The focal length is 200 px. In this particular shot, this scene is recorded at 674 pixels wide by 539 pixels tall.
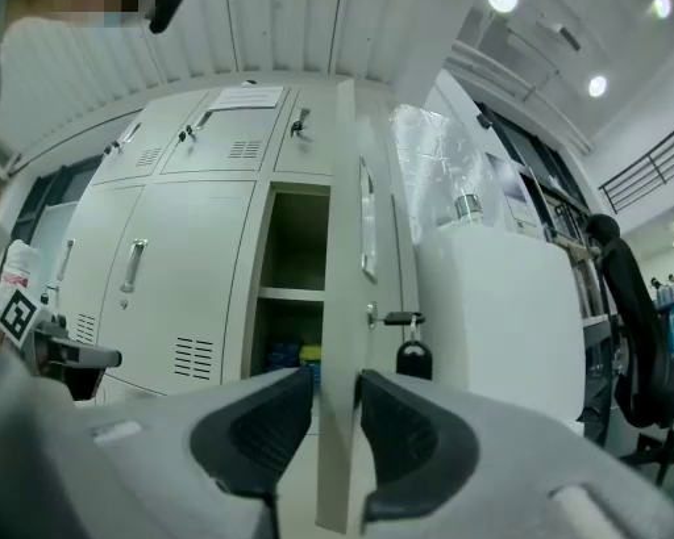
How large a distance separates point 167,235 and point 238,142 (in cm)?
28.1

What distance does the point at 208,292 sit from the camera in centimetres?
30.2

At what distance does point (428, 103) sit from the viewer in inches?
58.70

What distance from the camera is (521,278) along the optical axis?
0.32 meters

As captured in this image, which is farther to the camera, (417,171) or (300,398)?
(417,171)

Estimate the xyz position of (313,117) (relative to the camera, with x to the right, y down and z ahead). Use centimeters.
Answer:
(-6.6, -42.7, 47.2)

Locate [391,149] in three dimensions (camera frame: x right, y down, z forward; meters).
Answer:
(0.143, -0.317, 0.461)

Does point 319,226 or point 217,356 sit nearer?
point 217,356

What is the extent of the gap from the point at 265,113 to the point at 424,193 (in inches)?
19.89

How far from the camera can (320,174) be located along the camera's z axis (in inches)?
15.97

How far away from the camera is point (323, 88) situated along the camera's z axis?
1.769ft

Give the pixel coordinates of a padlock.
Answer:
(412,358)

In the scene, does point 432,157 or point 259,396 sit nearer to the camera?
point 259,396

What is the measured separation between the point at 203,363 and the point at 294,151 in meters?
0.47

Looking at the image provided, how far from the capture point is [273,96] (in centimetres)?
49.1

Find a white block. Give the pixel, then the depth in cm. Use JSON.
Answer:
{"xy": [508, 316], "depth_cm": 29.0}

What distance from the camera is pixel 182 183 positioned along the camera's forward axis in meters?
0.36

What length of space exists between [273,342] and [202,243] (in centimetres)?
36.4

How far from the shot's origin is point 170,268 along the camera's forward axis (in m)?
0.30
